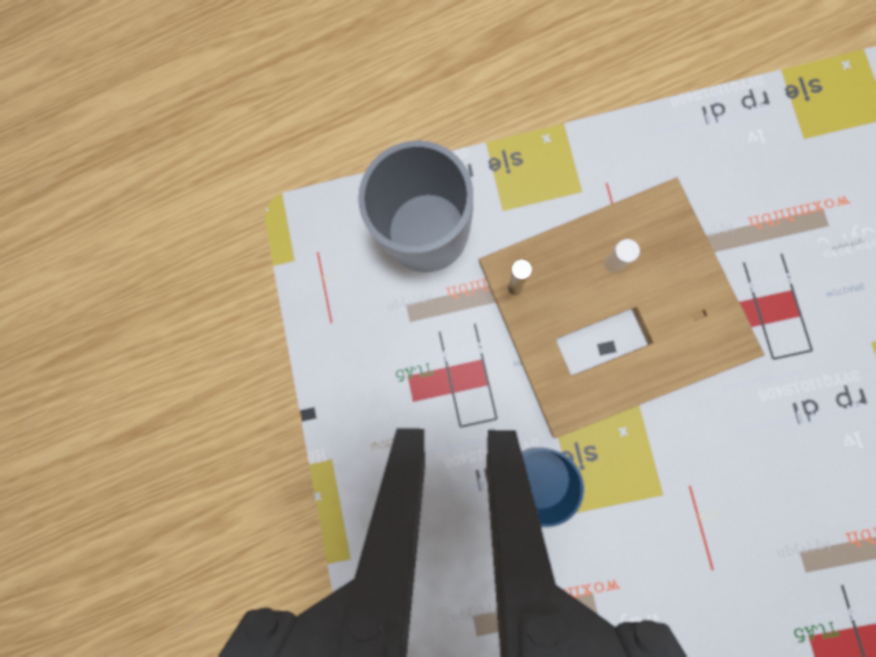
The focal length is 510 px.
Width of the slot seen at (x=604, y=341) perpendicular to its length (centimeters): 2.5
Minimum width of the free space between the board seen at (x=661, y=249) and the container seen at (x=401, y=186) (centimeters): 1.1
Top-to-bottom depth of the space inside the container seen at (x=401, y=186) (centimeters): 6.3
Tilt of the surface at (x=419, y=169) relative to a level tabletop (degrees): 87
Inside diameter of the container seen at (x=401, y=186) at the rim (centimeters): 5.7
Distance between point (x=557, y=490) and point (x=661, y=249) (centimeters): 16.2
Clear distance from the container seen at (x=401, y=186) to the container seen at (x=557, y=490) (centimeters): 12.2
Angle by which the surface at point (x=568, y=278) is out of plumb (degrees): 90
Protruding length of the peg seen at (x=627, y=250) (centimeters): 2.9
